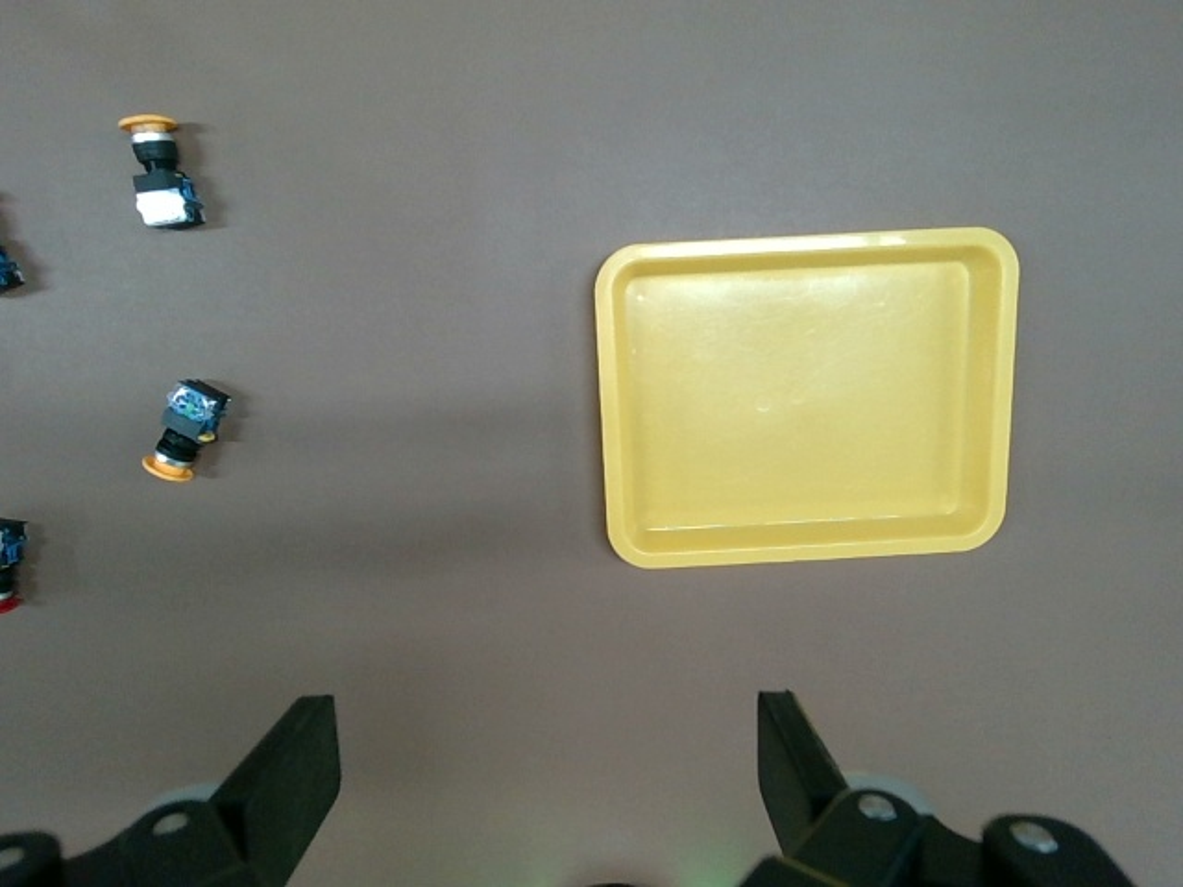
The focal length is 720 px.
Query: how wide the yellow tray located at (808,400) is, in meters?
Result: Probably around 0.332 m.
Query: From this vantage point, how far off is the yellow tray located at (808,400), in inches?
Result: Around 23.6 in.
